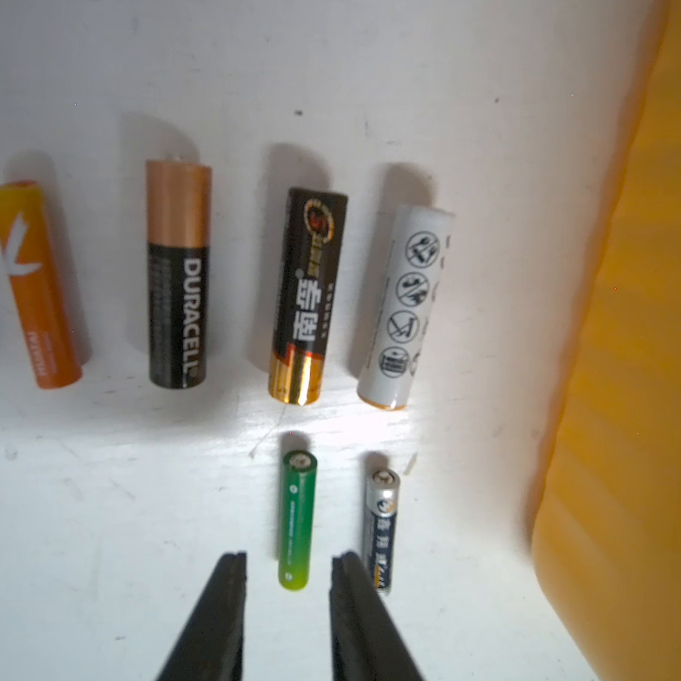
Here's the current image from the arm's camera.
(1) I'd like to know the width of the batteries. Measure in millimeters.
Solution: 13 mm
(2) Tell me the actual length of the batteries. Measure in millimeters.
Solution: 47 mm
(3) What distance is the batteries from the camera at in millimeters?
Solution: 89 mm
